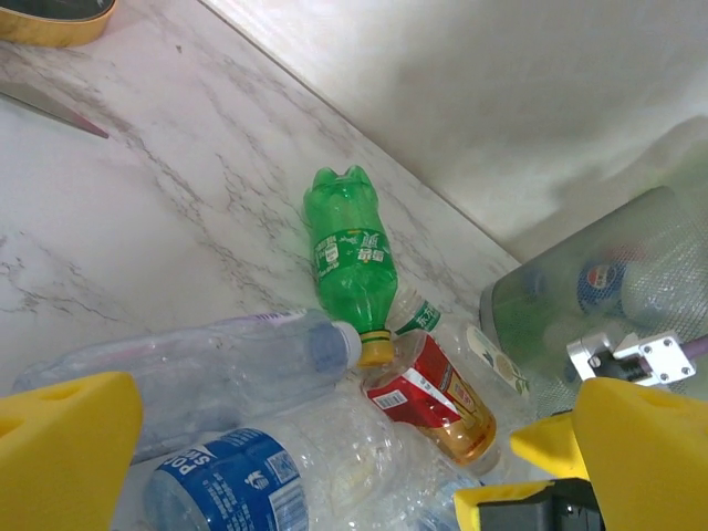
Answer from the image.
What is the Euclidean distance from the gripper fingertips to the pale-green bin at pixel [520, 321] in inches? 16.3
